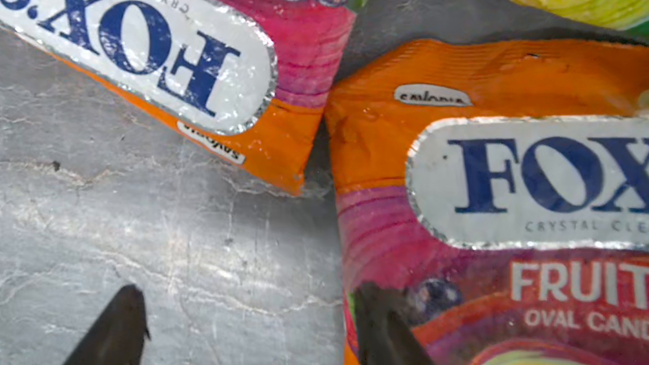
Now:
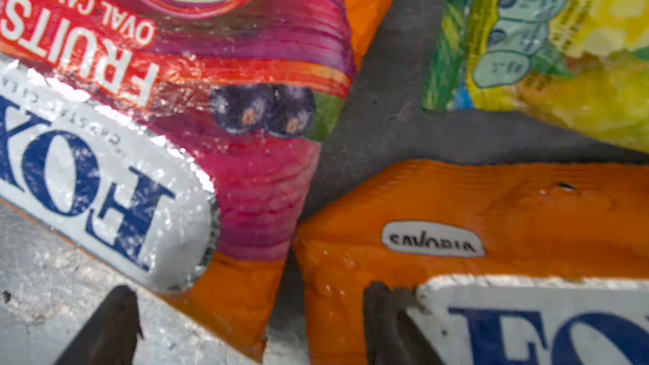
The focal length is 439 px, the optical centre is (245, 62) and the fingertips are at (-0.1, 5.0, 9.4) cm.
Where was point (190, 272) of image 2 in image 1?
[250, 115]
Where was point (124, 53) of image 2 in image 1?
out of view
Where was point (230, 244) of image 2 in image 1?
[285, 92]
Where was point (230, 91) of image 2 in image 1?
out of view
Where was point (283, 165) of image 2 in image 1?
[329, 29]
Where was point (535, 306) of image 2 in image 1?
[511, 135]
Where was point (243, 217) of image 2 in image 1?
[297, 70]
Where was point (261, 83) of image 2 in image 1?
out of view
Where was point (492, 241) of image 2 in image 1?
[477, 97]
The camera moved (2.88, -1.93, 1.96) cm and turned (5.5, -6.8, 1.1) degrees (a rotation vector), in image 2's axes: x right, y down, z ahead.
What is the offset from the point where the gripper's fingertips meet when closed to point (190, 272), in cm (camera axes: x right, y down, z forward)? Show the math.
In image 1: (250, 115)
Lens distortion: small
Corrected for the turn = (250, 115) rotated by (-5.5, 6.8, -1.1) degrees = (304, 158)
Parallax in x = 304 - 190 = 114 px
Pixels from centre = 304 - 245 = 59 px
Depth = (focal length · move right - pixels from centre · move ahead) / parallax = (439 · 2.88 - 59 · 1.96) / 114 = (1264.32 - 115.64) / 114 = 1148.68 / 114 = 10.1 cm
Right of the camera ≈ -1.3 cm
Down from the camera ≈ 4.5 cm
From the fingertips = (right, down, depth) - fingertips = (-1.3, 4.5, 10.1) - (-0.1, 5.0, 9.4) = (-1.2, -0.5, 0.7) cm
Between the fingers? maybe
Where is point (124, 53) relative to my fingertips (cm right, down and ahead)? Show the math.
In image 1: out of view, so can't triangulate
Estimated depth ≈ 10.3 cm
Right of the camera = (x - centre x) · depth / focal length = (124 - 245) · 10.3 / 439 = -2.8 cm
Down from the camera = (y - centre y) · depth / focal length = (53 - 62) · 10.3 / 439 = -0.2 cm
From the fingertips = (right, down, depth) - fingertips = (-2.8, -0.2, 10.3) - (-0.1, 5.0, 9.4) = (-2.7, -5.2, 0.9) cm
Between the fingers? no
